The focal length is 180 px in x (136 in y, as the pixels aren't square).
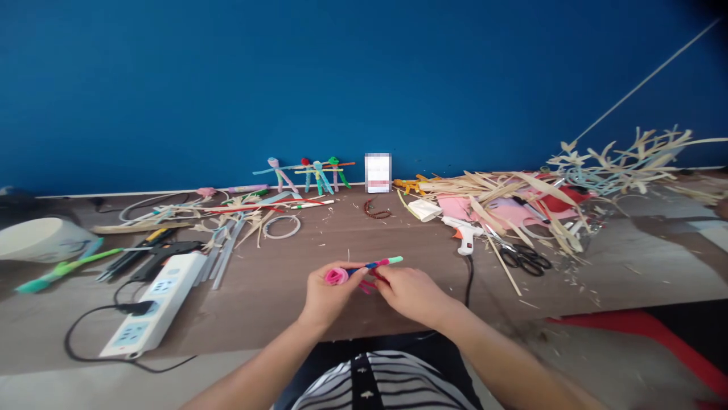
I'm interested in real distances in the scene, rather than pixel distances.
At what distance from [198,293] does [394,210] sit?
1.546 ft

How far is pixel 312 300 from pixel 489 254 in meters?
0.39

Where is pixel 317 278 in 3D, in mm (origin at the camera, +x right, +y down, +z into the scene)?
(-64, 135, 263)

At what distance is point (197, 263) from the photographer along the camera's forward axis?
399 millimetres

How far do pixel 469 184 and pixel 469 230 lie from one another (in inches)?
9.06

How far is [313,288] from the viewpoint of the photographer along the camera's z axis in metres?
0.26

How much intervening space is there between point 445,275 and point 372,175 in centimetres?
36.8

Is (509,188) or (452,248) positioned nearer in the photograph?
(452,248)

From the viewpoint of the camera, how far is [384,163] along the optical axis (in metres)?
0.51

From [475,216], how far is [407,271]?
0.34 meters

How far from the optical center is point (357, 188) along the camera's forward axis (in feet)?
1.94

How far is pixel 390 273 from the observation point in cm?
27.0

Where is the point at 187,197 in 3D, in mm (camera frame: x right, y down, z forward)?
(-515, -31, 568)

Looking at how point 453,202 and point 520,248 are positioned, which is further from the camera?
point 453,202

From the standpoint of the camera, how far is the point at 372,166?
1.681 feet

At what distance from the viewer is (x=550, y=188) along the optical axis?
48.0 cm

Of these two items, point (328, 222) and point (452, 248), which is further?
point (328, 222)

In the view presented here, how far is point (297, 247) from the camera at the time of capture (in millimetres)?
435

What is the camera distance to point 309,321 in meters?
0.24

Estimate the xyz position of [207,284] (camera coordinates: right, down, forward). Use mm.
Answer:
(-308, 208, 385)

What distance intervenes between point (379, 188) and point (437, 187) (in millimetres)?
183
